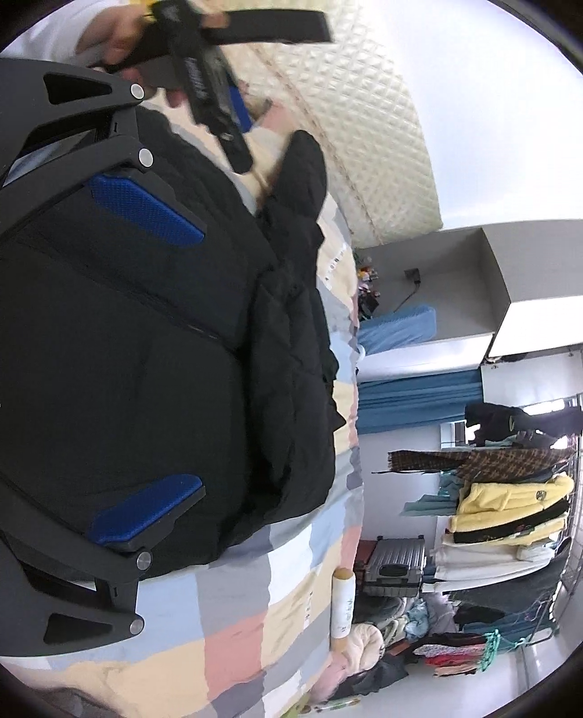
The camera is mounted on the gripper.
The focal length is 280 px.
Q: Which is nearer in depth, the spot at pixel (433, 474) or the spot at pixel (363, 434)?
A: the spot at pixel (433, 474)
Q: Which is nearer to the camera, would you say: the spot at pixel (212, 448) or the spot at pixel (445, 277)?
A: the spot at pixel (212, 448)
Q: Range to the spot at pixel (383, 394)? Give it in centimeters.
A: 210 cm
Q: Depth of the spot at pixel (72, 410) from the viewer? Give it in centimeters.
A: 17 cm
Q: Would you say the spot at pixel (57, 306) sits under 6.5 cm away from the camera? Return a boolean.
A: false
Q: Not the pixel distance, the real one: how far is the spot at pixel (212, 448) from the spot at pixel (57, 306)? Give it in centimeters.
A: 23 cm
